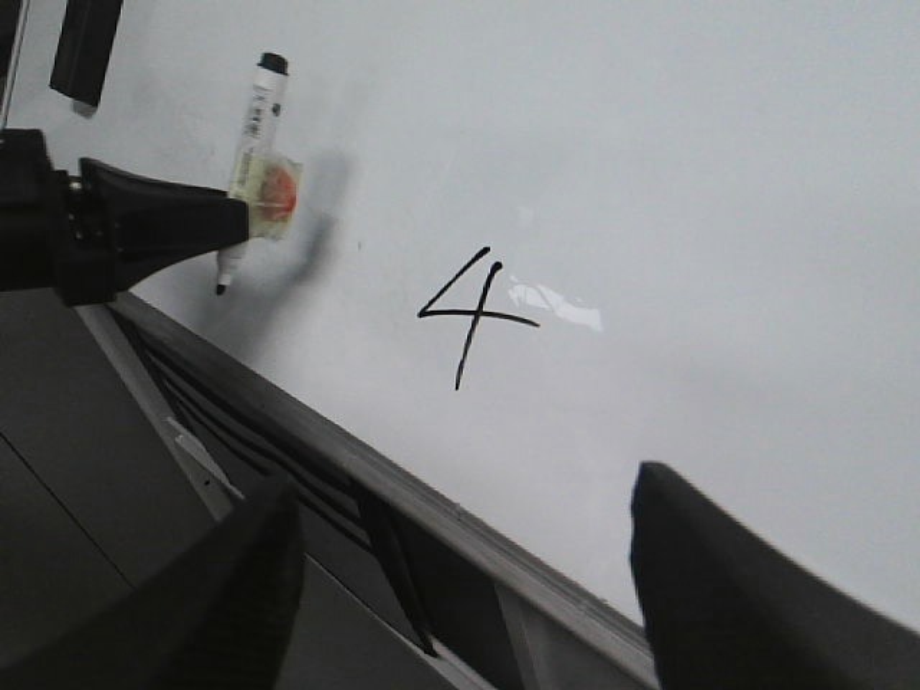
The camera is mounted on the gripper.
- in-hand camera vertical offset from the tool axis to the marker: Up by 4.9 cm.
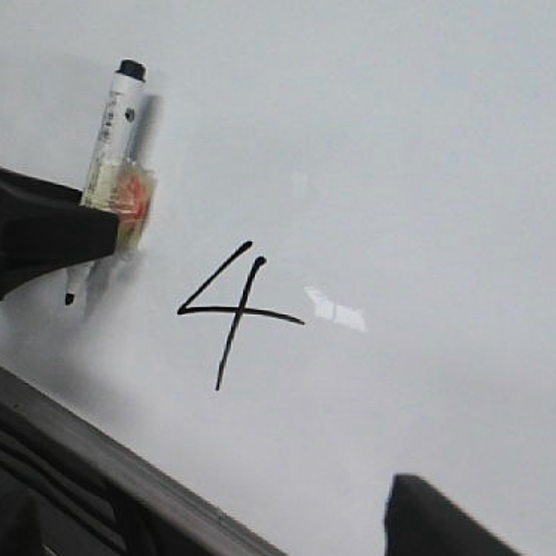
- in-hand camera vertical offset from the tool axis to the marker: Up by 3.8 cm.
